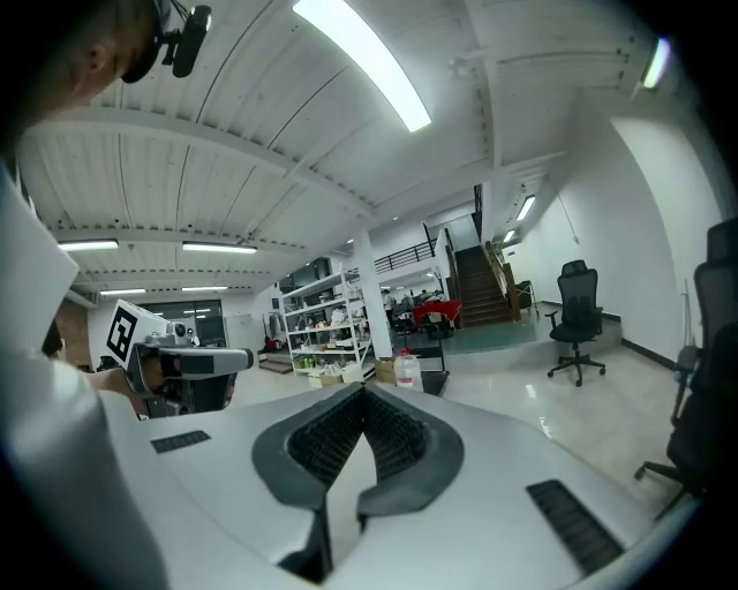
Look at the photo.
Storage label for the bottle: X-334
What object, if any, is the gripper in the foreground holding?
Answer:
The gripper is not holding any object.
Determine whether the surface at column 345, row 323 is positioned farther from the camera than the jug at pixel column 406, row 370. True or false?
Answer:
True
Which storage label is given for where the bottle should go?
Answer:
The bottle should go to the place labelled X-334.
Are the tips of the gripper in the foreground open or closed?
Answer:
The gripper is closed, with its tips meeting.
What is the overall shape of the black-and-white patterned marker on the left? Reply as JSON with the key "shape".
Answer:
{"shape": "square"}
